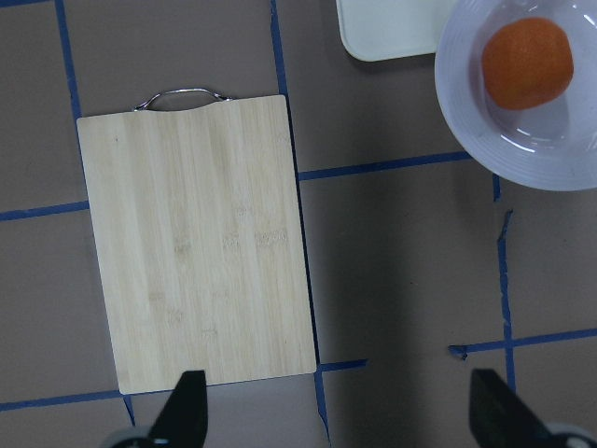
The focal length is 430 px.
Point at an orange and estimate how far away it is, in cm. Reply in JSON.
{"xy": [527, 56], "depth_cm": 38.5}
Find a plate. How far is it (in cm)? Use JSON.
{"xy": [542, 147], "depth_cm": 45.1}
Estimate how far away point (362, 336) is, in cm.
53.4
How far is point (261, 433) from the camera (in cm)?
54.5
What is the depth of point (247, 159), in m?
0.501
